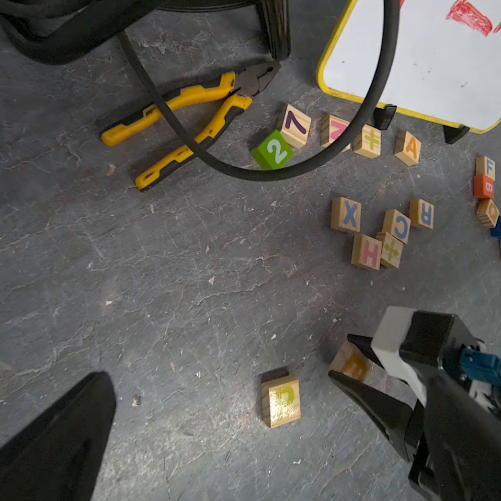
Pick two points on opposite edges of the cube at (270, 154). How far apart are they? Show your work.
Physical span ≈ 3.4 cm
Edge pixels: (259, 164), (287, 142)
Span in pixels = √((287 − 259)² + (164 − 142)²) = 36 px
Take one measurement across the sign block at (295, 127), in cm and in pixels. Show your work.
Physical span ≈ 3.4 cm
Edge pixels: (291, 145), (300, 110)
Span in pixels = √((300 − 291)² + (145 − 110)²) = 36 px
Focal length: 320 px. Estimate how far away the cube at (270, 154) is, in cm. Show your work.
Distance = focal length × physical span ÷ span in pixels = 320 × 3.4 ÷ 36 = 30.2 cm
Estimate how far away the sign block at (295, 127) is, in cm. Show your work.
Distance = focal length × physical span ÷ span in pixels = 320 × 3.4 ÷ 36 = 30.2 cm
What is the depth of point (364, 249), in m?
0.34
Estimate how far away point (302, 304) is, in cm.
30.5
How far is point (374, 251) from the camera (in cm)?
34.3
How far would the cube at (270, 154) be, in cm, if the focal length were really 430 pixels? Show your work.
Distance = focal length × physical span ÷ span in pixels = 430 × 3.4 ÷ 36 = 40.6 cm
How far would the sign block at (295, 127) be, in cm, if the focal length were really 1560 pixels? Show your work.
Distance = focal length × physical span ÷ span in pixels = 1560 × 3.4 ÷ 36 = 147.3 cm
